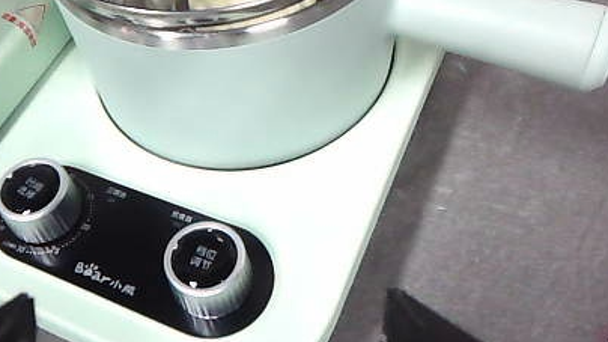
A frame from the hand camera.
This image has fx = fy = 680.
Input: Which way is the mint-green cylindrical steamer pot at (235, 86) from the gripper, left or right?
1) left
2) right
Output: 2) right
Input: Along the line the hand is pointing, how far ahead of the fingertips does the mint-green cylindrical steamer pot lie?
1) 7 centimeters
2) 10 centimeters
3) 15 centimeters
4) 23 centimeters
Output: 3) 15 centimeters
